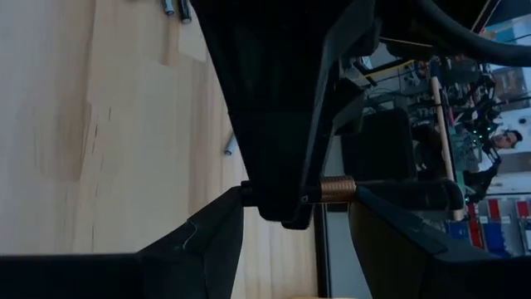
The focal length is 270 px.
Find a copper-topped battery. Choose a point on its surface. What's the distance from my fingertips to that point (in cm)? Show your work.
Where the fingertips would meet: pixel (293, 197), depth ≈ 10.9 cm
Copper-topped battery: pixel (338, 186), depth ≈ 9.7 cm
Ahead = object depth - fingertip depth = 9.7 - 10.9 = -1.2 cm
Right of the fingertips ≈ 1.5 cm
Down from the fingertips ≈ -0.6 cm
Total distance = sqrt(ahead^2 + right^2 + down^2) = sqrt((-1.2)^2 + 1.5^2 + (-0.6)^2) = 2.0 cm
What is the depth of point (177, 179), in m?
0.31
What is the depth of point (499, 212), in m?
3.22
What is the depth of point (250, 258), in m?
0.38
